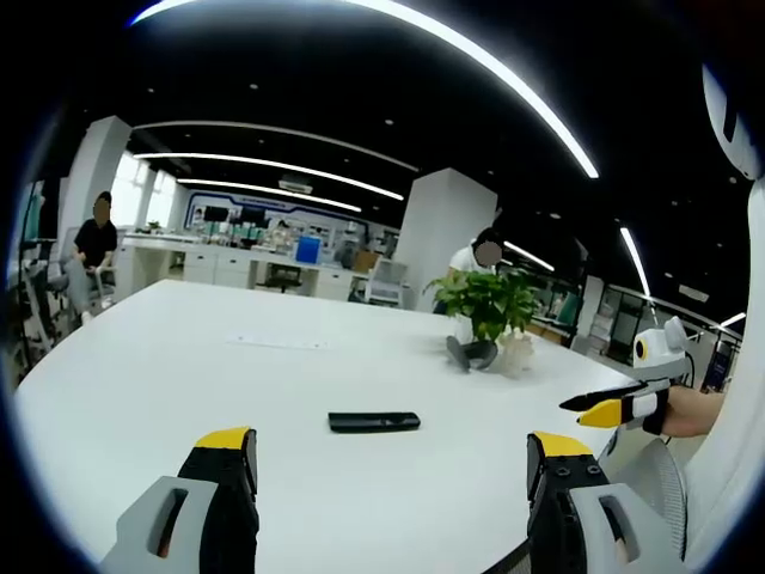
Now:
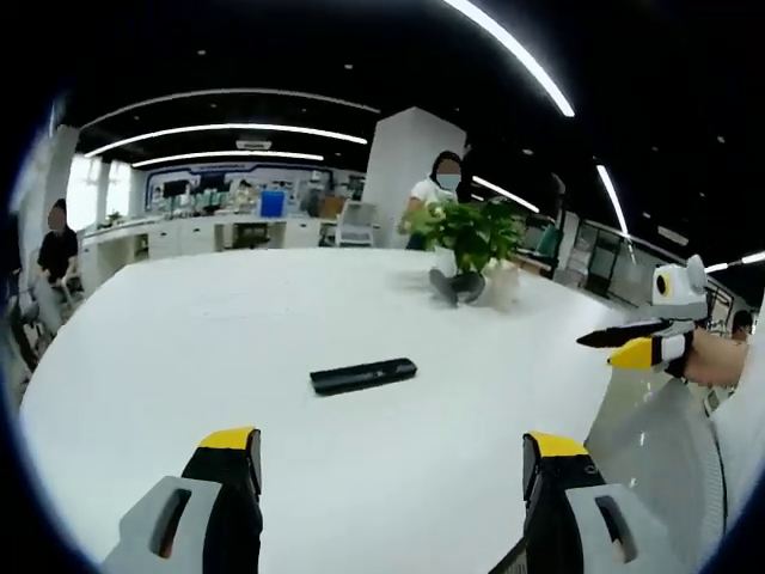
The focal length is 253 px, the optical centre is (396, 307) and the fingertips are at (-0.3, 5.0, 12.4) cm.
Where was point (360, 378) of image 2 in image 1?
[370, 424]
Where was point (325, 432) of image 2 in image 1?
[334, 462]
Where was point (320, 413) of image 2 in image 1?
[332, 448]
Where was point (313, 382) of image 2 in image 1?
[330, 420]
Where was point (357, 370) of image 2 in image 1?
[369, 416]
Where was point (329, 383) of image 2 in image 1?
[343, 423]
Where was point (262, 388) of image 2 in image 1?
[283, 418]
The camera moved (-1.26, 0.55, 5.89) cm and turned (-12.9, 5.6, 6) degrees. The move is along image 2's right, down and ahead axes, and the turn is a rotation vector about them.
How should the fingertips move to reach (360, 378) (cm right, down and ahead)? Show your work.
Match in image 1: (370, 424)
Lens distortion: too large to triangulate
Estimated depth: about 31.5 cm
Right of the camera: about -4.6 cm
Down from the camera: about 9.2 cm
From the fingertips = (right, down, depth) - fingertips = (-4.6, 9.2, 31.5) - (-0.3, 5.0, 12.4) = (-4.3, 4.2, 19.1) cm
Between the fingers? no
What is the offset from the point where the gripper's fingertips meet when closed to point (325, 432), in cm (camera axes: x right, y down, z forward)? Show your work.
Match in image 1: (334, 462)
Lens distortion: too large to triangulate
Estimated depth: about 23.9 cm
Right of the camera: about -7.5 cm
Down from the camera: about 13.3 cm
From the fingertips = (right, down, depth) - fingertips = (-7.5, 13.3, 23.9) - (-0.3, 5.0, 12.4) = (-7.2, 8.3, 11.5) cm
Between the fingers? no
